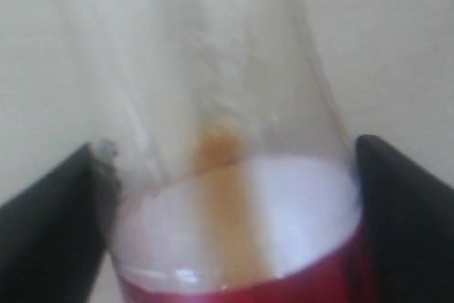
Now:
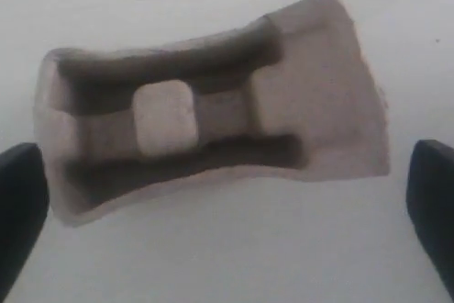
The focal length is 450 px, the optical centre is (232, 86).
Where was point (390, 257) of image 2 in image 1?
out of view
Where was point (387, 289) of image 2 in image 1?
out of view
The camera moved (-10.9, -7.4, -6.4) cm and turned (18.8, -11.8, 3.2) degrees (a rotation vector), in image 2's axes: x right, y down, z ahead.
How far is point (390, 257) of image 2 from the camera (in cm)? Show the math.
In image 1: out of view, so can't triangulate
Estimated depth ≈ 20.9 cm
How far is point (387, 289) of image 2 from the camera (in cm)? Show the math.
In image 1: out of view, so can't triangulate
Estimated depth ≈ 20.5 cm
